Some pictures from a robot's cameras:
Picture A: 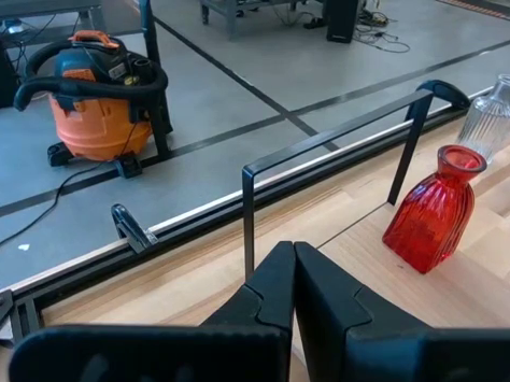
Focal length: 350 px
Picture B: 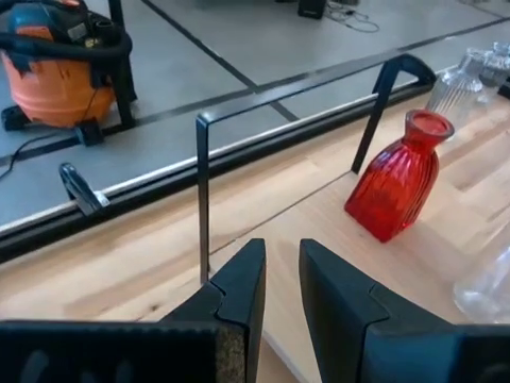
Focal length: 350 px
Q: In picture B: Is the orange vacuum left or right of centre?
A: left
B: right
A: A: left
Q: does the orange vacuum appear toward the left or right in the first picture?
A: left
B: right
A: A: left
